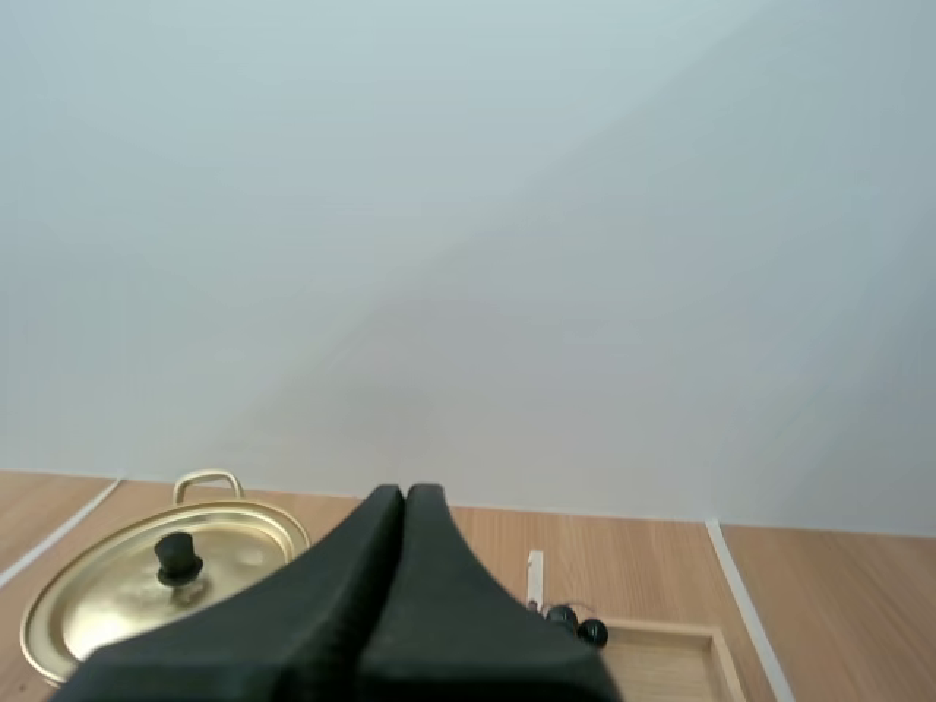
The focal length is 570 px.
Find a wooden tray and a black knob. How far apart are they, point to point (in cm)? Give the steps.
Wooden tray: pixel (658, 661), depth ≈ 38.6 cm
Black knob: pixel (180, 566), depth ≈ 36.5 cm
Difference in the image plane ≈ 32.4 cm
Depth difference = 38.6 - 36.5 = 2.1 cm
Distance = √(difference in the image plane² + depth difference²) = √(32.4² + 2.1²) = 32.5 cm
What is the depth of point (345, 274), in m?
0.493
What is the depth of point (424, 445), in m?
0.548
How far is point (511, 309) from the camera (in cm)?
48.6
